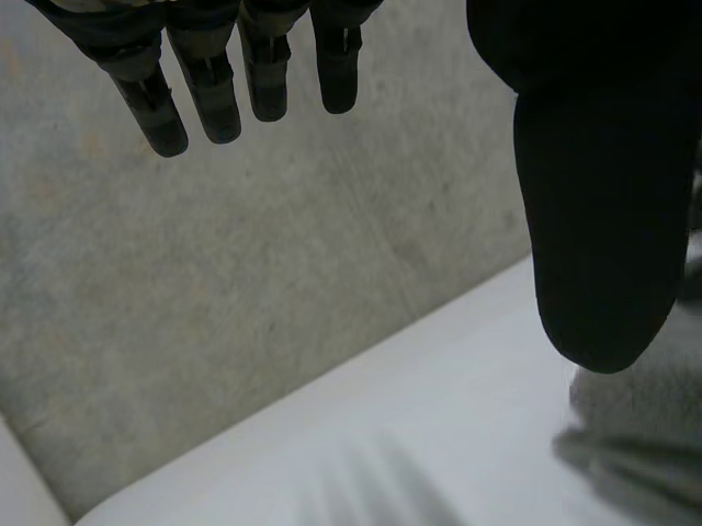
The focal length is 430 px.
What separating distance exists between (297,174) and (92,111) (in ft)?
0.953

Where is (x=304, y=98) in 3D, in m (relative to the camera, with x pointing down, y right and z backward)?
(-0.252, -0.071, -0.641)

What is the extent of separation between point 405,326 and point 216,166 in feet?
1.216

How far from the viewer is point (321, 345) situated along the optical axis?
0.652 m

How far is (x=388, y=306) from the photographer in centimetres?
67.2

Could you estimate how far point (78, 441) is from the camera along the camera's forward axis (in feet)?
1.927

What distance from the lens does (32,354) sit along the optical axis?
0.575 meters

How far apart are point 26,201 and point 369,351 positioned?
0.517 m

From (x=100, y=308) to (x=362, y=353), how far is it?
0.378 meters

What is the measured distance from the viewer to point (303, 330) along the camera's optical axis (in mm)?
646

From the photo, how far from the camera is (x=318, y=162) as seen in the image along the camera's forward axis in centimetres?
64.7

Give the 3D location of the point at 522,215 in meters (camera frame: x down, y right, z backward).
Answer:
(-0.086, 0.284, -0.716)

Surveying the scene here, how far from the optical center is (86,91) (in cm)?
58.3

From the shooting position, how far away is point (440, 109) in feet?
2.244

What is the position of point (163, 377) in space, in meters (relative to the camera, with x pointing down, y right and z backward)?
(0.158, -0.267, -0.608)

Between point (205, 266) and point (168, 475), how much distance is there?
284 mm

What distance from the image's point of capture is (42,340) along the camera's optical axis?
0.577m
